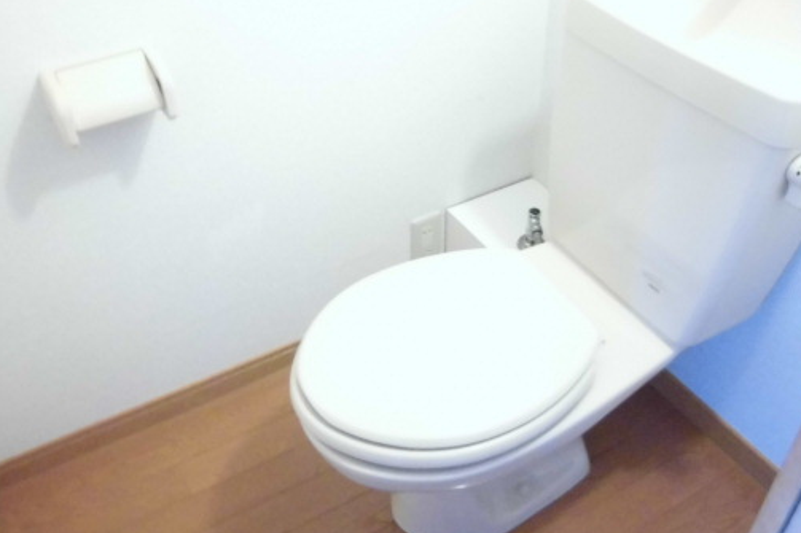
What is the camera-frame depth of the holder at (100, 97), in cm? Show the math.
Edges: (49, 112), (168, 79)
True span across the line of sight: about 16.9 cm
Span in the image = sqrt((168 - 49)^2 + (112 - 79)^2) = 123 px
Focal length: about 770 px
Distance from the camera = focal length * true span / span in the image = 770 * 16.9 / 123 = 105.8 cm
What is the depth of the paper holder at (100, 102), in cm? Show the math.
Edges: (50, 112), (169, 78)
True span across the line of sight: about 17.1 cm
Span in the image = sqrt((169 - 50)^2 + (112 - 78)^2) = 124 px
Distance from the camera = focal length * true span / span in the image = 770 * 17.1 / 124 = 106.2 cm
